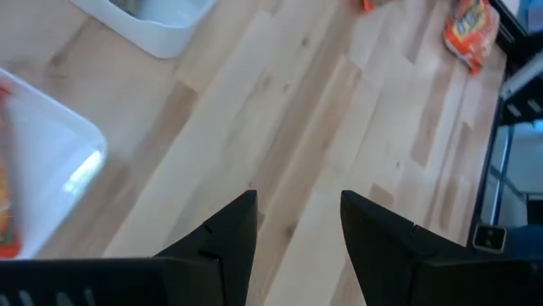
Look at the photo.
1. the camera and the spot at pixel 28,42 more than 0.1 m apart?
yep
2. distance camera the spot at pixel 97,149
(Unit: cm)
26.1 cm
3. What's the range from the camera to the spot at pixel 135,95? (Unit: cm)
28.2 cm
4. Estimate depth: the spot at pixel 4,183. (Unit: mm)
213 mm
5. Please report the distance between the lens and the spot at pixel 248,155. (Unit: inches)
12.9 in
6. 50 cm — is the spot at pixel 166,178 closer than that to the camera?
yep
